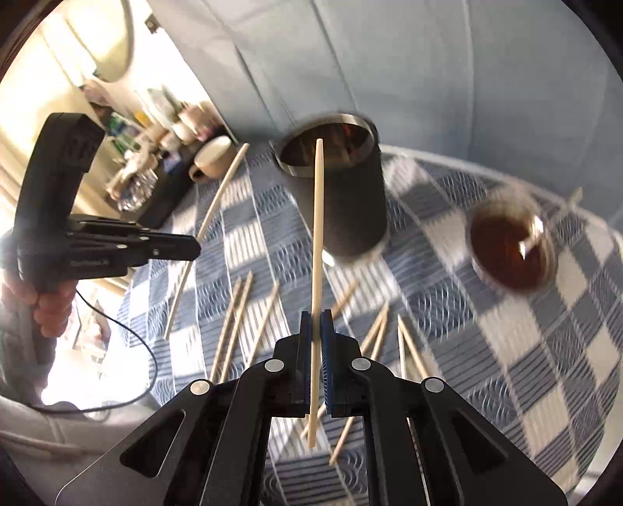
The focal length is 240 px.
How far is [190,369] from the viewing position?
1.018ft

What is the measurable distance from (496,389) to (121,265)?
0.363m

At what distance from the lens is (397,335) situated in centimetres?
25.4

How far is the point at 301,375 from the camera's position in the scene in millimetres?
77

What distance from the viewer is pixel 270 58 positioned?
0.311 m

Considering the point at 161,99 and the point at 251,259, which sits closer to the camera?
the point at 251,259

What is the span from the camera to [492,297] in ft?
0.761

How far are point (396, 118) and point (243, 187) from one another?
0.328m

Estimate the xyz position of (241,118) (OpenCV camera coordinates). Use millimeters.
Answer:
(-172, -345, 503)

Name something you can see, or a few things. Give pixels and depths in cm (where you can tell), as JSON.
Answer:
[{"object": "beige mug", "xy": [212, 158], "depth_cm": 49.9}, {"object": "spoon", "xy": [569, 204]}]

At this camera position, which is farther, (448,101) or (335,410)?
(448,101)

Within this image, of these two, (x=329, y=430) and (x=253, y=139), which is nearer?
(x=329, y=430)

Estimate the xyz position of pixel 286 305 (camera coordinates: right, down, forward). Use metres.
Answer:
(-0.033, 0.063, 0.316)

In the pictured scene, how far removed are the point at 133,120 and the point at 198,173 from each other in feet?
1.676

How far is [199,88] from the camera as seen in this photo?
1.481ft

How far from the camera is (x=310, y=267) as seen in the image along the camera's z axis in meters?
0.335

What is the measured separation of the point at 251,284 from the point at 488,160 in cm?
43.3

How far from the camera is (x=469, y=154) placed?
0.304m
